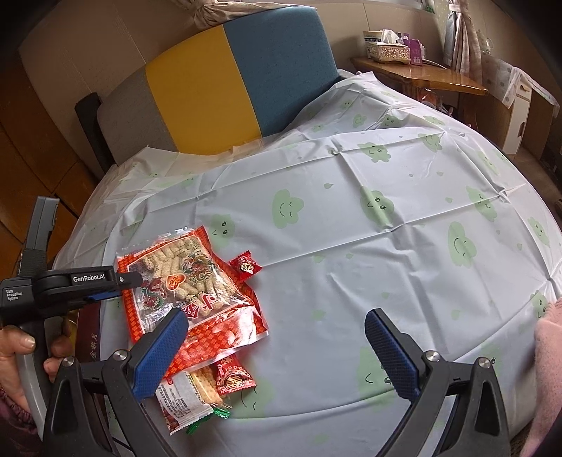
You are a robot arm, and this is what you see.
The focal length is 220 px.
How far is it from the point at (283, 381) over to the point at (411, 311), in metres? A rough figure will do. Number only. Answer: 0.14
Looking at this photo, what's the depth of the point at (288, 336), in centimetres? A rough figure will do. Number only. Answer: 20
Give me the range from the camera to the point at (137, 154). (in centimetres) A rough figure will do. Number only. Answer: 72
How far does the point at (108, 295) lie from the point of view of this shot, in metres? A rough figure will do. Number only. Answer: 0.19
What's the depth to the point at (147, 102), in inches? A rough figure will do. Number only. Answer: 26
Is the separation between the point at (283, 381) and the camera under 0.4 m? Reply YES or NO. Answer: YES
